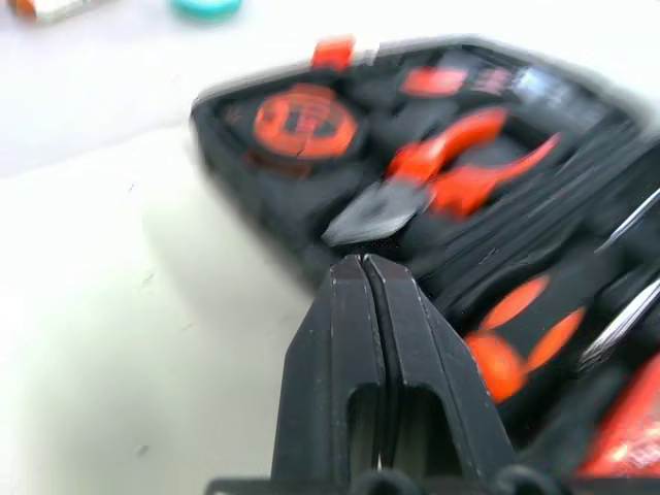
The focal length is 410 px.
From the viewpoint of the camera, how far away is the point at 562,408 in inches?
4.57

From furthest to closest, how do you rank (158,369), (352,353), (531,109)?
(531,109)
(158,369)
(352,353)

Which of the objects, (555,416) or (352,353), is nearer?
(352,353)

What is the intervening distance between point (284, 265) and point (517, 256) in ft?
0.288

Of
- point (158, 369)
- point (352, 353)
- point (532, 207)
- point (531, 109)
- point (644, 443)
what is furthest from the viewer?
point (531, 109)

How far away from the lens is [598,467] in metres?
0.102

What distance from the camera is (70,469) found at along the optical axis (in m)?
0.107

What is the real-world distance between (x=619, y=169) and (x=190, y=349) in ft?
0.620

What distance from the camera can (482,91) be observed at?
0.717 ft

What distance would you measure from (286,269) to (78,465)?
90mm

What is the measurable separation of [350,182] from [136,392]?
4.25 inches

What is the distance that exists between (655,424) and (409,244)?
8.5cm

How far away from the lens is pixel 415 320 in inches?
2.71

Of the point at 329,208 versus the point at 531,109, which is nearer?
the point at 329,208

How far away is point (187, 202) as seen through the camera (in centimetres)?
18.3

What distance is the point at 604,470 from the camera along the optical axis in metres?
0.101

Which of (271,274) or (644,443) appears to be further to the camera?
(271,274)

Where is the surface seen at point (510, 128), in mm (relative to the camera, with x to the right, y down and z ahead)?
(91, -60, 201)

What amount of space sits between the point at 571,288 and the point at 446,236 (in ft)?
0.154

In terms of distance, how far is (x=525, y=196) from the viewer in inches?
6.18

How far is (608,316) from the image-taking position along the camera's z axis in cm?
13.6

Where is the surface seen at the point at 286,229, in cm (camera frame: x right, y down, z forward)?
(-1.5, -0.7, 14.6)

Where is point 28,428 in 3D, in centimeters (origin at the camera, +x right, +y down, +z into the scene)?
(-8.5, 5.1, 11.3)
